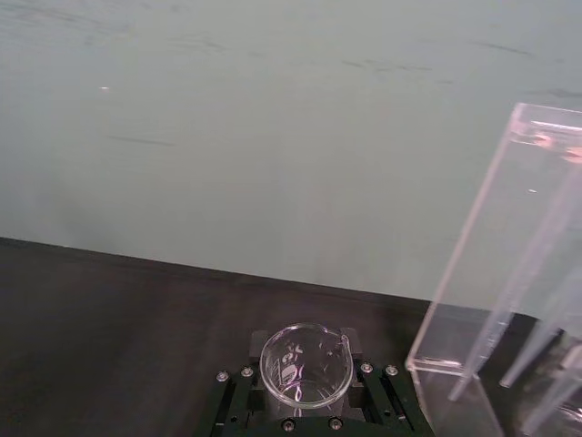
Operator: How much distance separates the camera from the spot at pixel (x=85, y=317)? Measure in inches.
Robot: roughly 10.3 inches
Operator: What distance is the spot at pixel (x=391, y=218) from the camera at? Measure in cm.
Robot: roughly 69.4 centimeters
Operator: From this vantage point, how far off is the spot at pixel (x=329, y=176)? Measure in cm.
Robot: roughly 65.8 centimeters
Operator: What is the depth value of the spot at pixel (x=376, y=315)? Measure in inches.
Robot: roughly 11.8 inches
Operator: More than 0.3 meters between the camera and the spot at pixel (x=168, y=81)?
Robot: yes
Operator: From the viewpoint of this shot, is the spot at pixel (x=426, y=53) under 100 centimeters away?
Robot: yes
